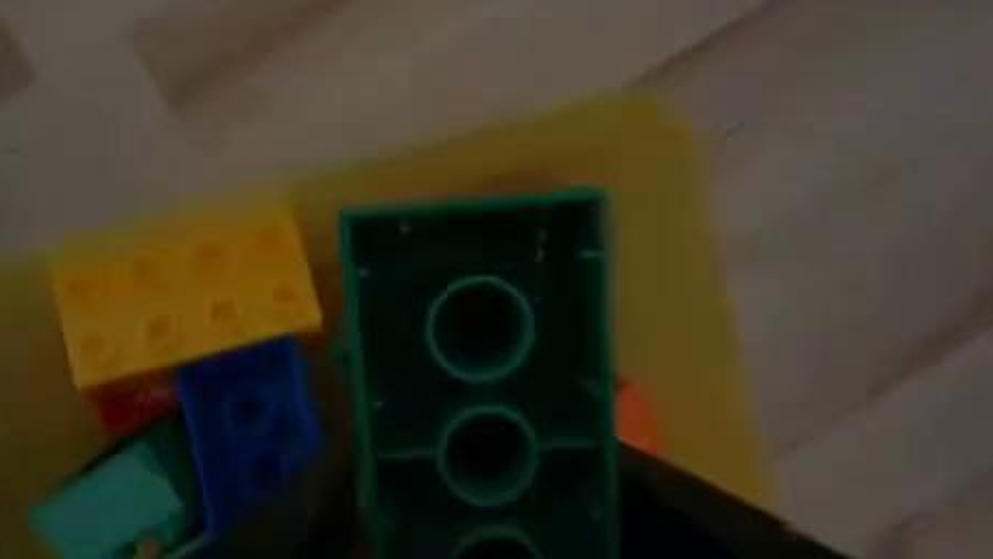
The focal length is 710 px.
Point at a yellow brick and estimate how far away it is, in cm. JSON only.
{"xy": [186, 295], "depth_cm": 17.8}
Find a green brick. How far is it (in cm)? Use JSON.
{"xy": [483, 439], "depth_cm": 9.9}
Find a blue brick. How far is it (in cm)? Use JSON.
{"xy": [249, 420], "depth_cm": 17.8}
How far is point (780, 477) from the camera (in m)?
0.256
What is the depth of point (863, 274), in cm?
25.0
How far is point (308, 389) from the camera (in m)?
0.181
